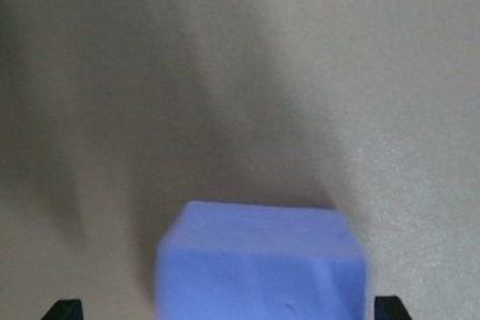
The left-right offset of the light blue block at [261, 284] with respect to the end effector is 1 centimeter to the right.
